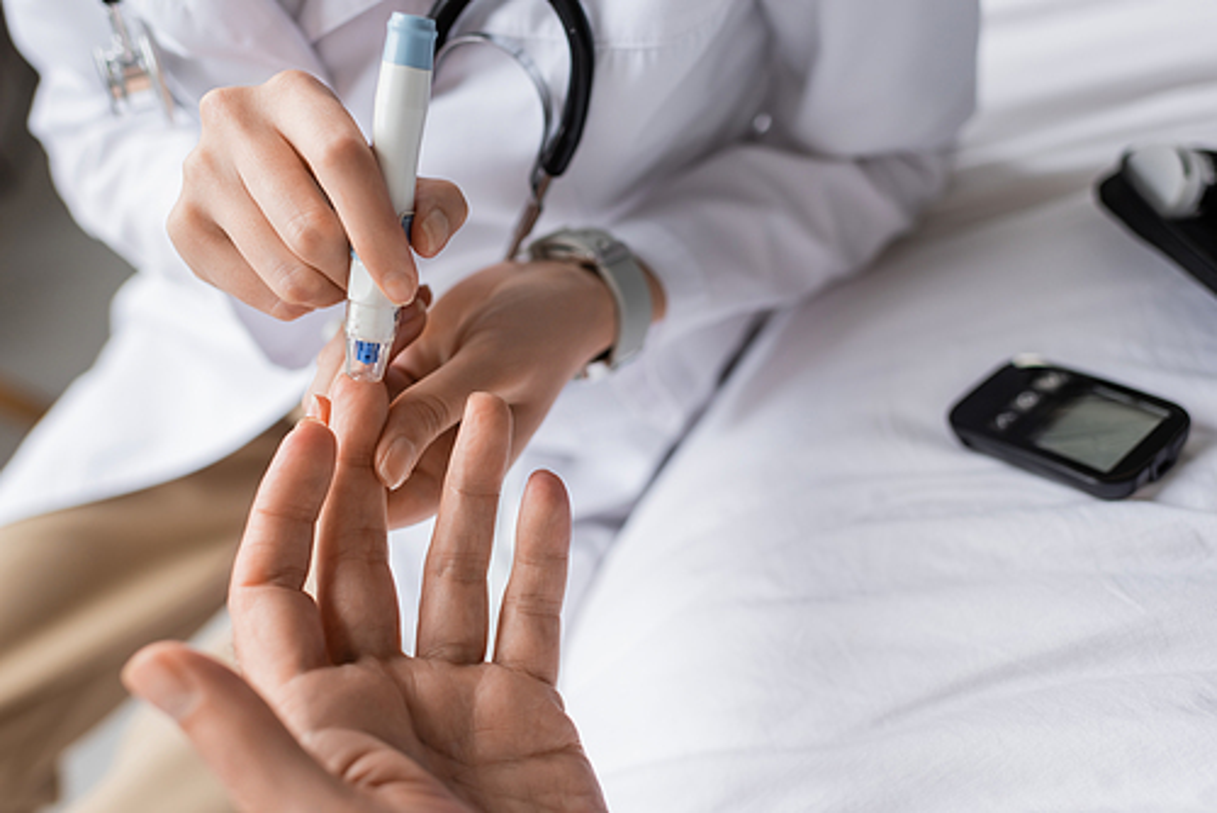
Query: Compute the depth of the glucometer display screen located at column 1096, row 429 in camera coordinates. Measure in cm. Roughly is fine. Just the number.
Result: 43
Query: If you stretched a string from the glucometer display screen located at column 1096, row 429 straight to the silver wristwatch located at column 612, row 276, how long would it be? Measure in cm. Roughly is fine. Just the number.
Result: 17
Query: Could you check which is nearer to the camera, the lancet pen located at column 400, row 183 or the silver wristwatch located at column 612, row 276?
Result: lancet pen
